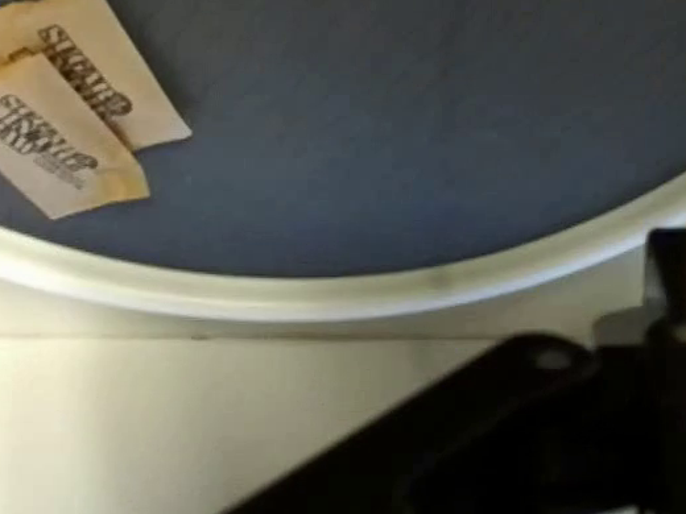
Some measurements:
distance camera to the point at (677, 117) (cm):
33.6
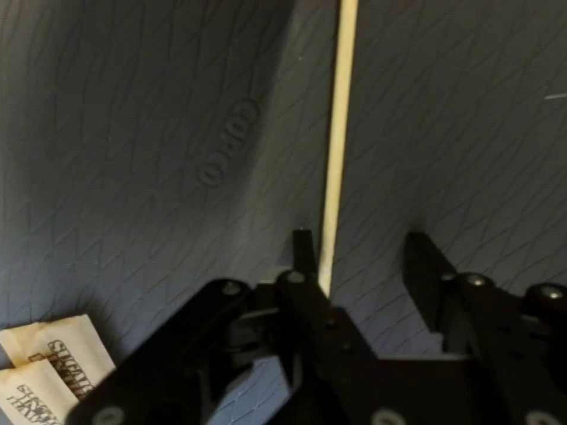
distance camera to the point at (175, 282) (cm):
18.4
